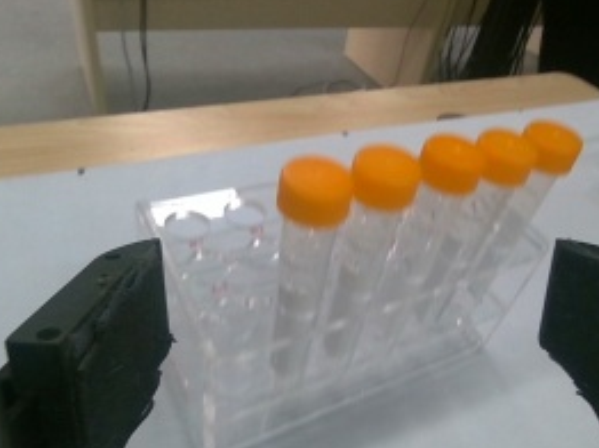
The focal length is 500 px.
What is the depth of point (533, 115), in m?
0.478
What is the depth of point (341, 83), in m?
2.124
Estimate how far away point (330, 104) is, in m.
0.482
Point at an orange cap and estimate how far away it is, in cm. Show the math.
Location: (316, 179)
Edge pixels: (277, 190), (350, 190)
Span in pixels = 350 - 277 = 73 px
Real span ~ 2.0 cm
Distance = focal length * real span / span in pixels = 500 * 2.0 / 73 = 13.7 cm
